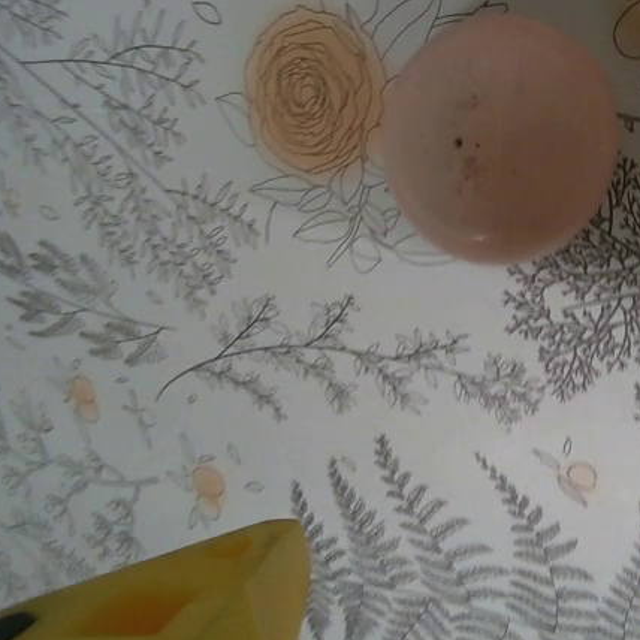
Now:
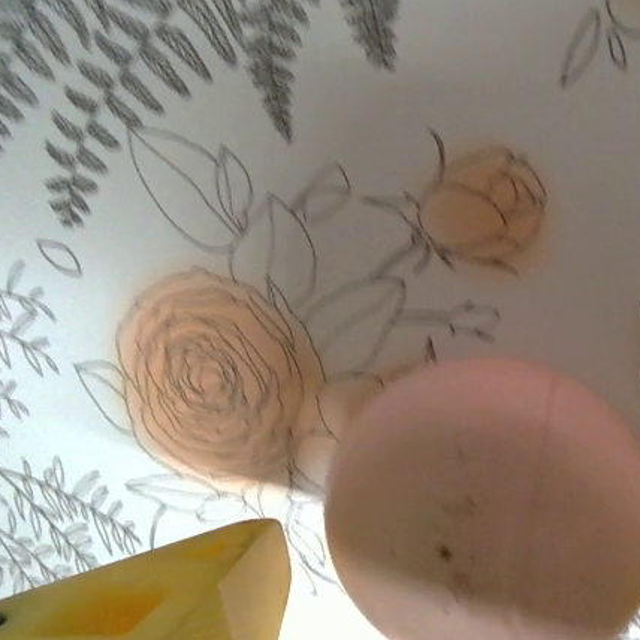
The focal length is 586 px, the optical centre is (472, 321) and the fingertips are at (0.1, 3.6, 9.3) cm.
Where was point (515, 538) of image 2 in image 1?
[504, 122]
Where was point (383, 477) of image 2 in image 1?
[419, 98]
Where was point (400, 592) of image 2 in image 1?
[430, 182]
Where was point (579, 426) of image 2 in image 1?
[550, 43]
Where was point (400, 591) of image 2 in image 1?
[430, 181]
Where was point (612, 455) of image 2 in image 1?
[574, 64]
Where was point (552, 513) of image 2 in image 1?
[529, 99]
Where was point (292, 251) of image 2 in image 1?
out of view
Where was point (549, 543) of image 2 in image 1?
[527, 123]
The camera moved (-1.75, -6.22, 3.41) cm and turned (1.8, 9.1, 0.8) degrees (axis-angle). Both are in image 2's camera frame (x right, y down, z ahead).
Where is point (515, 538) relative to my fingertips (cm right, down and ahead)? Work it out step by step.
Match in image 1: (504, 122)
Lens distortion: small
With the camera's turn undone = (504, 122) rotated by (-1.8, -9.1, -0.8) degrees = (408, 142)
Shift in y = 142 − 538 = -396 px
Pixels from centre = 142 − 321 = -179 px
Depth = (focal length × move down − pixels from centre × move ahead) / shift = (586 × (-6.22) − (-179) × 3.41) / (-396) = (-3644.92 − (-610.39)) / (-396) = -3034.53 / (-396) = 7.7 cm
Right of the camera = (x − centre x) × depth / focal length = (515 − 472) × 7.7 / 586 = 0.6 cm
Down from the camera = (y − centre y) × depth / focal length = (538 − 321) × 7.7 / 586 = 2.9 cm
From the fingertips = (right, down, depth) − fingertips = (0.6, 2.9, 7.7) − (0.1, 3.6, 9.3) = (0.5, -0.7, -1.6) cm
Would closing now pinch that exact spot? maybe
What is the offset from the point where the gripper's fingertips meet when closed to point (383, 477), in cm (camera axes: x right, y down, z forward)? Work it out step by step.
Match in image 1: (419, 98)
Lens distortion: small
With the camera's turn undone = (419, 98) rotated by (-1.8, -9.1, -0.8) degrees = (321, 114)
Shift in y = 114 − 477 = -363 px
Pixels from centre = 114 − 321 = -207 px
Depth = (focal length × move down − pixels from centre × move ahead) / shift = (586 × (-6.22) − (-207) × 3.41) / (-363) = (-3644.92 − (-705.87)) / (-363) = -2939.05 / (-363) = 8.1 cm
Right of the camera = (x − centre x) × depth / focal length = (383 − 472) × 8.1 / 586 = -1.2 cm
Down from the camera = (y − centre y) × depth / focal length = (477 − 321) × 8.1 / 586 = 2.2 cm
From the fingertips = (right, down, depth) − fingertips = (-1.2, 2.2, 8.1) − (0.1, 3.6, 9.3) = (-1.3, -1.4, -1.2) cm
Would closing now pinch that exact spot? no
